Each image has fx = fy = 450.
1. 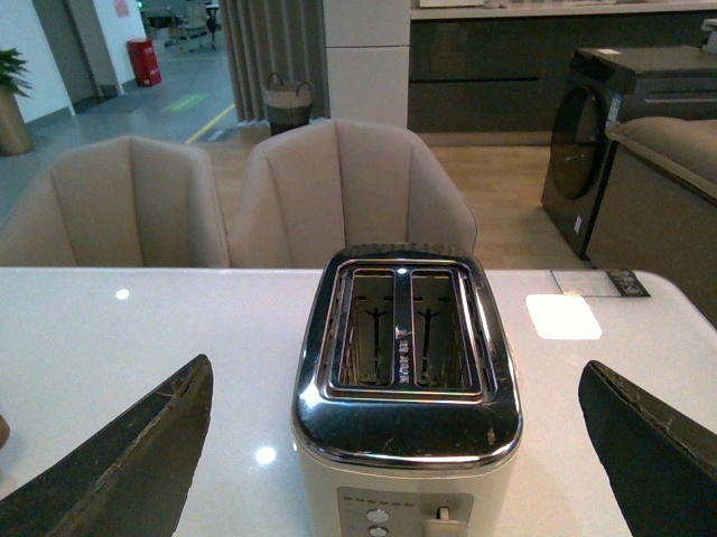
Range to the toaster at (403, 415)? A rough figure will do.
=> around 28 centimeters
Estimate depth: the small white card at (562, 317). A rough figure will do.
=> around 65 centimeters
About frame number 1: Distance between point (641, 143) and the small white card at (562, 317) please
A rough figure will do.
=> around 125 centimeters
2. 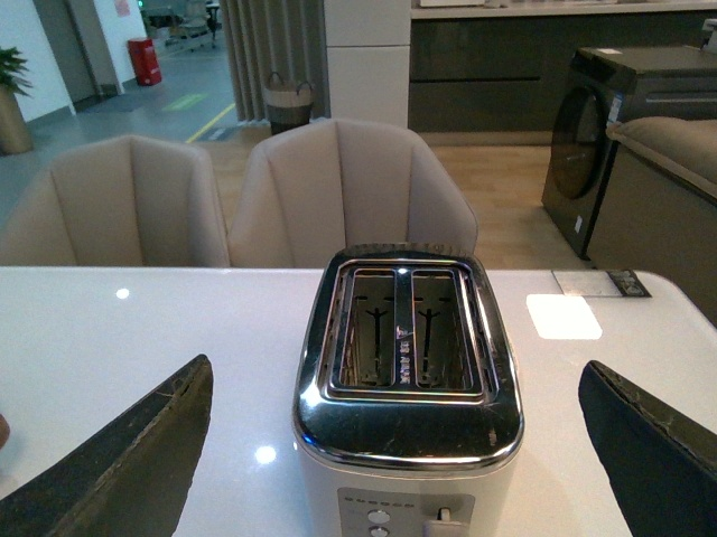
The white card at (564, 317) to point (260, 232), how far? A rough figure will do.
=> around 54 centimeters
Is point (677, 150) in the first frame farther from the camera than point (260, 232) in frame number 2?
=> yes
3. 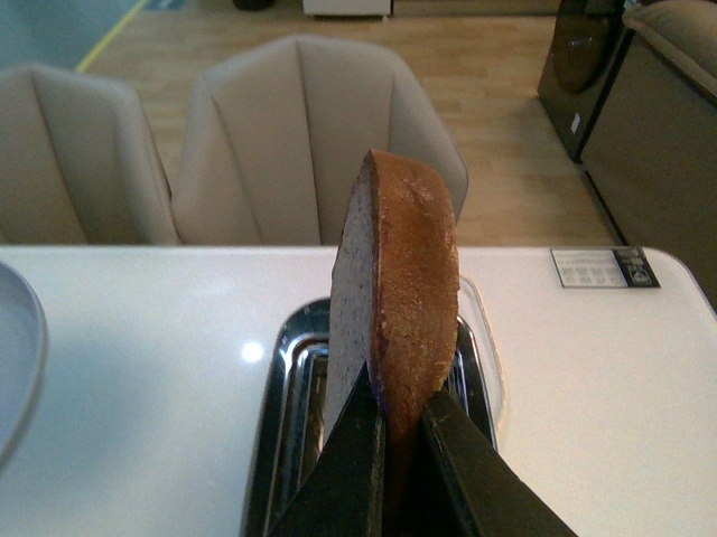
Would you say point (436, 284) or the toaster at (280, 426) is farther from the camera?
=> the toaster at (280, 426)
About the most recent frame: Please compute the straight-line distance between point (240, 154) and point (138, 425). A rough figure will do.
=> around 44 centimeters
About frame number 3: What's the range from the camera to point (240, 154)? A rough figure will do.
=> around 73 centimeters
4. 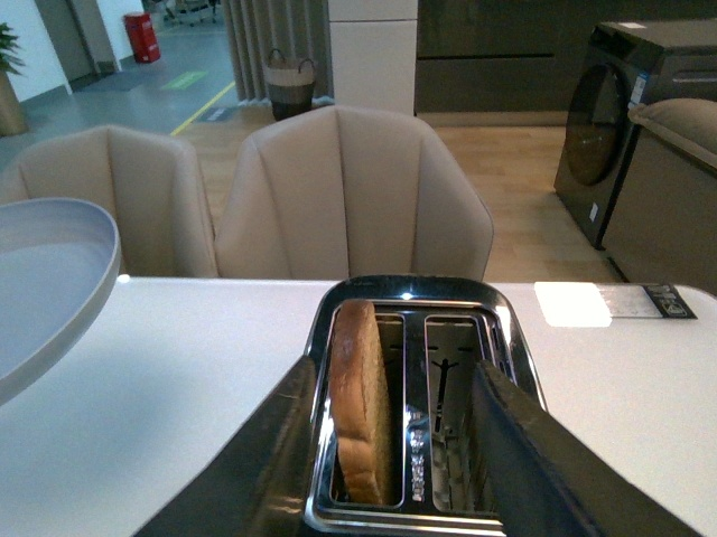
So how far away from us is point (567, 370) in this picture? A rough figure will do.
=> around 53 centimeters
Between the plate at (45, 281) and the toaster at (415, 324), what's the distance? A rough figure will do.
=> around 25 centimeters
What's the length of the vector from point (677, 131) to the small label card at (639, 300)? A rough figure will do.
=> around 109 centimeters
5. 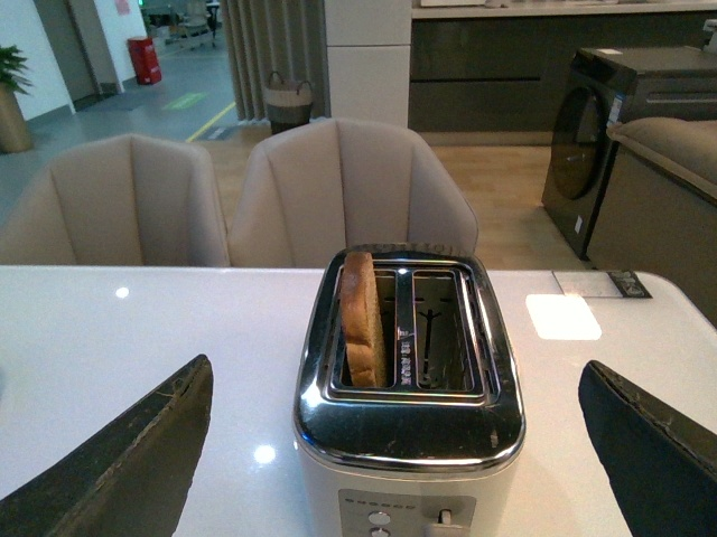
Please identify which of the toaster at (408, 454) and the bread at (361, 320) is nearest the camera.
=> the toaster
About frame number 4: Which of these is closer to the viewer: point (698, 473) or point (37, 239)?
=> point (37, 239)
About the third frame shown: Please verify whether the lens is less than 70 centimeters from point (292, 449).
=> yes
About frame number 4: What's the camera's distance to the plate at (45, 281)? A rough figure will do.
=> around 28 centimeters
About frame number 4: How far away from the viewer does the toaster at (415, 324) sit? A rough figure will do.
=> around 32 centimeters
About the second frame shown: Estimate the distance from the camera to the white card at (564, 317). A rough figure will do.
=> around 65 centimeters
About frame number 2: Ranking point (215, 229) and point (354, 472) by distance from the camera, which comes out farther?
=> point (215, 229)
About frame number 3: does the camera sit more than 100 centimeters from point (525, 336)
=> no
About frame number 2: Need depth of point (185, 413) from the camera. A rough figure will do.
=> around 8 centimeters
